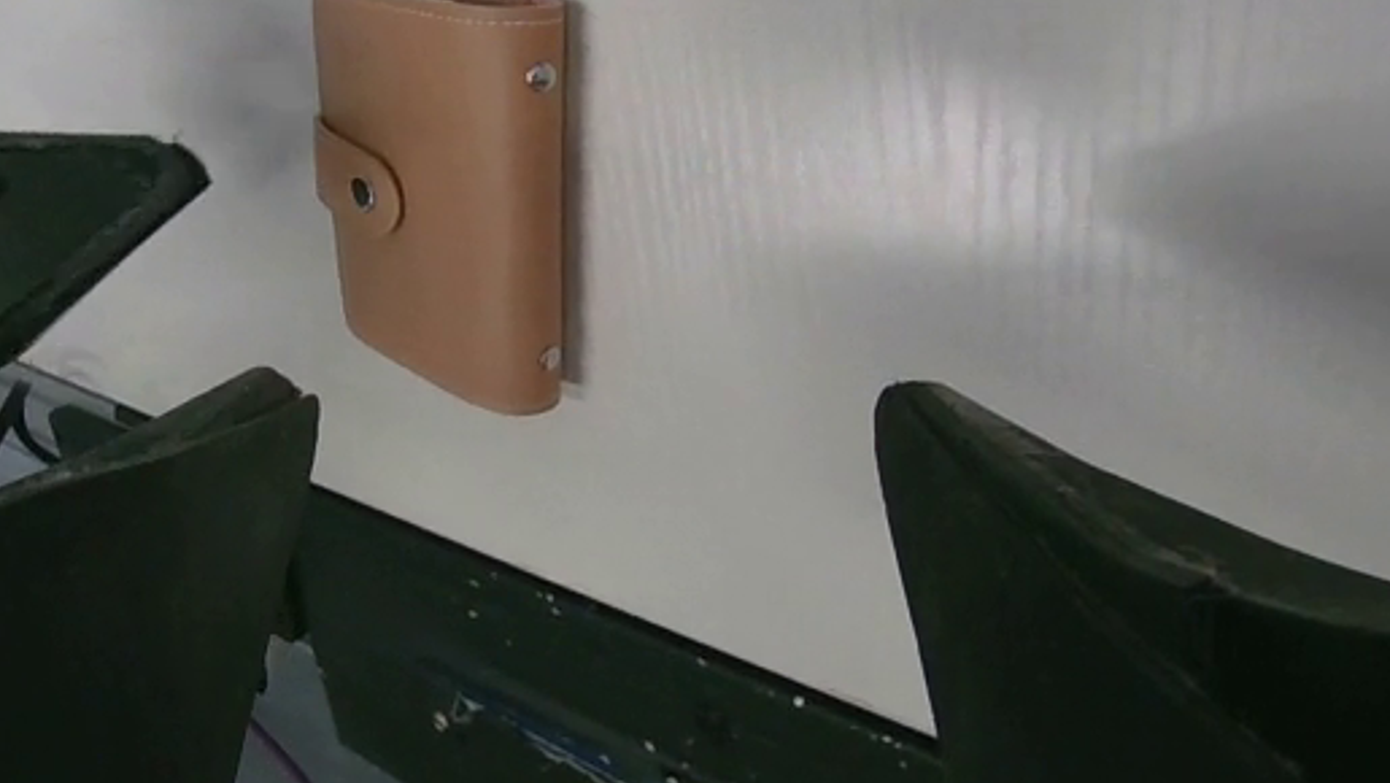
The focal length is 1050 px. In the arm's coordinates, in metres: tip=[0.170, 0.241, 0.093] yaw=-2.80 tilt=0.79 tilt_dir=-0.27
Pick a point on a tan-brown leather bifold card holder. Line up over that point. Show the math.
Tan-brown leather bifold card holder: pixel (438, 63)
Where the gripper would land: (875, 226)
Error right in the picture ≈ -0.099 m
Error up in the picture ≈ 0.020 m
Picture right, in the arm's axes = (cos(yaw), sin(yaw)) = (cos(-2.80), sin(-2.80)) = (-0.942, -0.335)
Picture up, in the arm's axes = (-sin(yaw), cos(yaw)) = (0.335, -0.942)
Move = error right × picture right + error up × picture up = -0.099 × (-0.942, -0.335) + 0.020 × (0.335, -0.942) = (0.100, 0.014) m
New position = tip + move = (0.170, 0.241) + (0.100, 0.014) = (0.270, 0.255) m
Length of the move = √(0.100² + 0.014²) = 0.101 m
Lined up before the move (within 0.02 m)? 0.101 ≥ 0.02, so no
